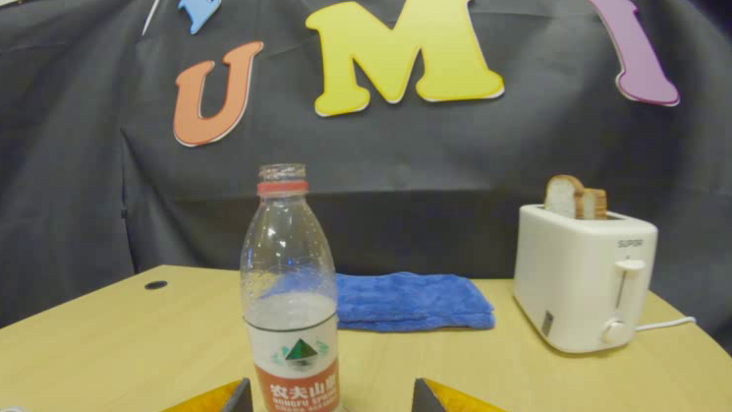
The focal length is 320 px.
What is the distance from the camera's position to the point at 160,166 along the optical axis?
0.796 metres

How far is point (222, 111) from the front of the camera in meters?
0.704

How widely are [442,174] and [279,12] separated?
2.078ft

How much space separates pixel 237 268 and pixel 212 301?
226 mm

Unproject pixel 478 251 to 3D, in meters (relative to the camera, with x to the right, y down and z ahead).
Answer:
(0.197, 0.084, 0.520)

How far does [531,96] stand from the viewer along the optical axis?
440mm

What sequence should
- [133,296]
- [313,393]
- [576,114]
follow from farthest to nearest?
[133,296], [576,114], [313,393]

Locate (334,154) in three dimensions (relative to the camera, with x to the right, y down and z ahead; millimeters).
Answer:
(-58, -111, 590)

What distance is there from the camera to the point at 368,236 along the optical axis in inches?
22.77

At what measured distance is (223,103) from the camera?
706mm

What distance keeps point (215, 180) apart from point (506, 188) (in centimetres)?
63.7

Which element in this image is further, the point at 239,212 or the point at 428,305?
the point at 239,212

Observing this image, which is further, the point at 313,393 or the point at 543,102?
the point at 543,102

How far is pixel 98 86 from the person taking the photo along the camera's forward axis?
79.9 cm

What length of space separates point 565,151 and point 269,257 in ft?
1.572

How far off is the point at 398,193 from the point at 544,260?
11.07 inches

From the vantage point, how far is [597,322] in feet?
0.795

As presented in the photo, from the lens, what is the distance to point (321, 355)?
17.0cm

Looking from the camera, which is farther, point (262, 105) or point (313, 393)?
point (262, 105)

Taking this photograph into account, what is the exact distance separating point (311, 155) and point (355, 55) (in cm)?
25.2

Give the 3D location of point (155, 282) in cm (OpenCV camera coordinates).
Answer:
(-50.5, 19.5, 61.3)

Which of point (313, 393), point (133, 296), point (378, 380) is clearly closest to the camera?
point (313, 393)

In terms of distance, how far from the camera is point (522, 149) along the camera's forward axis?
0.460m
